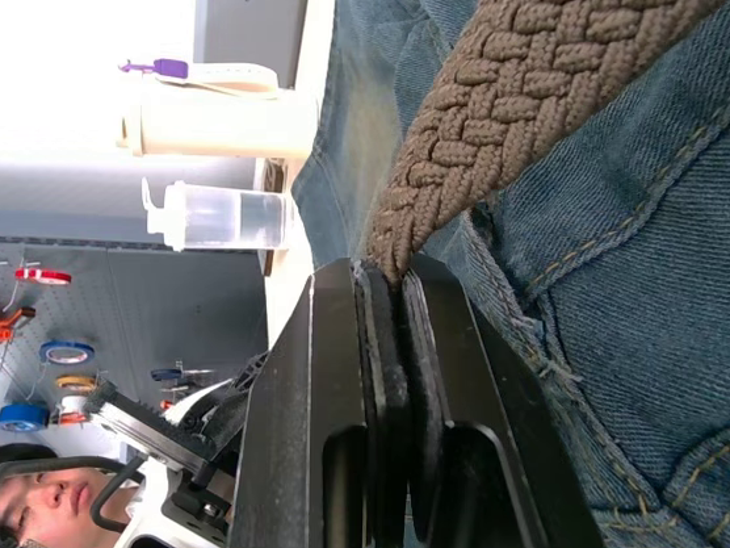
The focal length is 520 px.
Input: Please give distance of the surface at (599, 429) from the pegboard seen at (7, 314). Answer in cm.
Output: 104.6 cm
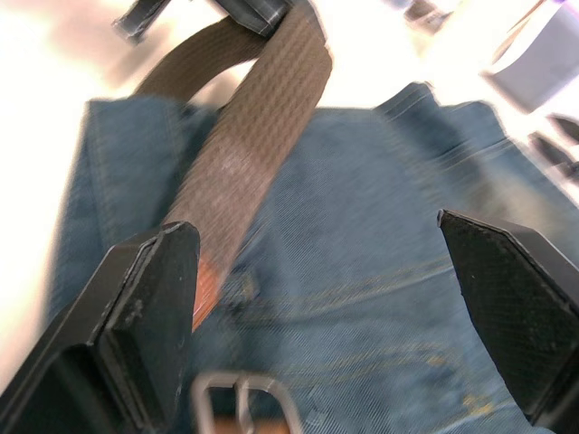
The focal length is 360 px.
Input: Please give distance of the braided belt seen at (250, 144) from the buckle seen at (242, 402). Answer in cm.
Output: 11.4 cm
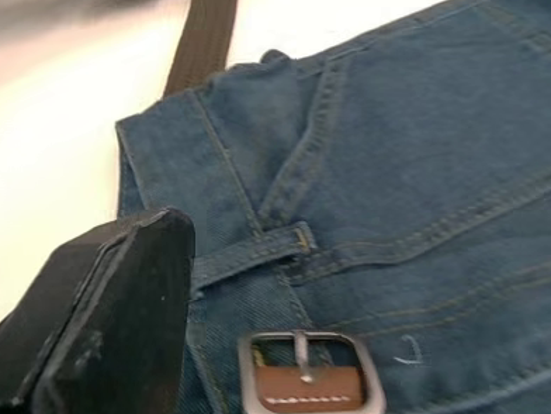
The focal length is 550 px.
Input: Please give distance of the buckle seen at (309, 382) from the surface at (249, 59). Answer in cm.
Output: 23.9 cm
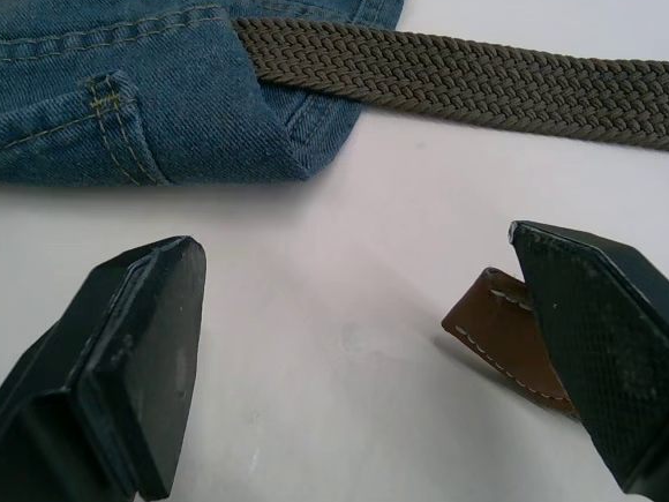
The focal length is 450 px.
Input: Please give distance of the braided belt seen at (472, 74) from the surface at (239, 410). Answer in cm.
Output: 14.5 cm
